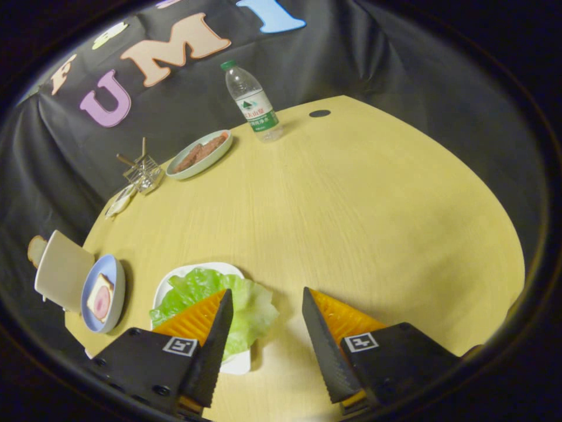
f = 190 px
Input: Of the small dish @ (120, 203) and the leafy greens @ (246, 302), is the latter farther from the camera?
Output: No
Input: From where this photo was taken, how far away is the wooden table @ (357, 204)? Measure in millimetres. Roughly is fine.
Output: ~216 millimetres
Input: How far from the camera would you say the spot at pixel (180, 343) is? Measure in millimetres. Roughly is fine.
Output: ~56 millimetres
